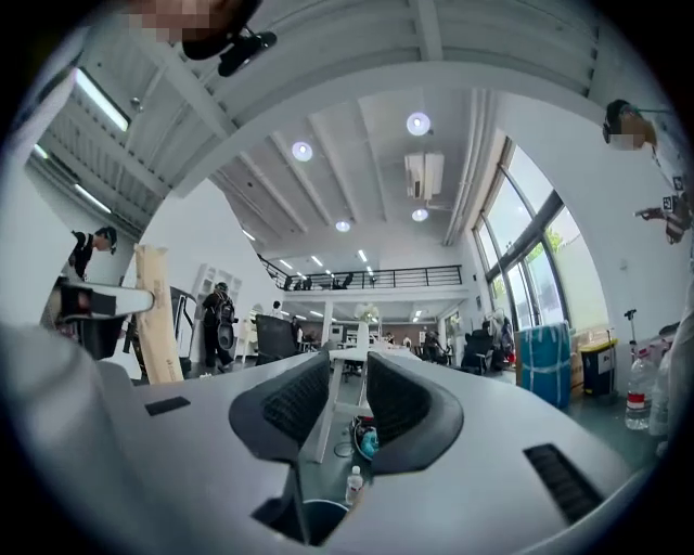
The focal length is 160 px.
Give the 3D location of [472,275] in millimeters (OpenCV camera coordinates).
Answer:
(3898, 58, 4411)

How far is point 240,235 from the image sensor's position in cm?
356.1

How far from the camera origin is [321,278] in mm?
7113

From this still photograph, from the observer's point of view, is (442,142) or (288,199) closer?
(442,142)

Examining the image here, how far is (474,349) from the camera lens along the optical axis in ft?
6.656

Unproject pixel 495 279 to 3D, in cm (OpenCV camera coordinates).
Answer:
(403.0, 14.0, 359.3)

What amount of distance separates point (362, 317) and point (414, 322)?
6.121 metres

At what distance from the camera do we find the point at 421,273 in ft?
18.096

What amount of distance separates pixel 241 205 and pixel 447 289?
26.988 ft

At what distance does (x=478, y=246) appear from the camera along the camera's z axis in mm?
4293

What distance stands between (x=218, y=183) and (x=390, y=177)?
6004mm

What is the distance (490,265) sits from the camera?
12.522ft

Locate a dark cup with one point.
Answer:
(315, 521)

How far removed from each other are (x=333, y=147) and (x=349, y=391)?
5.802 m

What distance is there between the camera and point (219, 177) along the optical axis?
4.267 m

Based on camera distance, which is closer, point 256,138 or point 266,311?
point 256,138

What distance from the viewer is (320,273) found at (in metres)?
7.430

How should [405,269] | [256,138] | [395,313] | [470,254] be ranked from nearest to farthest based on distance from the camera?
[256,138], [470,254], [405,269], [395,313]
